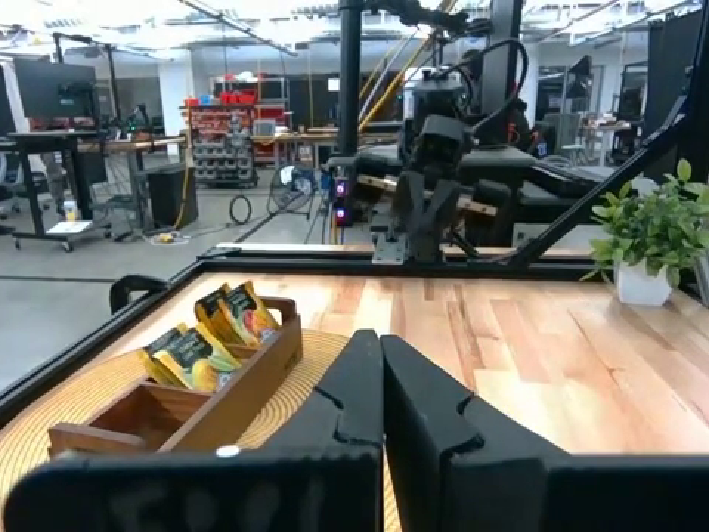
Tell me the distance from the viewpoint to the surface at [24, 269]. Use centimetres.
It's roughly 307.1 centimetres from the lens.

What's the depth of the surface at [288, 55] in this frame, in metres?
4.379 metres.

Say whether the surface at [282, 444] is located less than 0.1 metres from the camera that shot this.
yes

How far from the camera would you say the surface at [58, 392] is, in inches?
The surface at [58, 392] sits about 16.8 inches away.

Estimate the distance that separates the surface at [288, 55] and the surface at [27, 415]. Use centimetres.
Close to 449.8 centimetres.

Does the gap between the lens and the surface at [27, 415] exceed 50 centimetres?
no

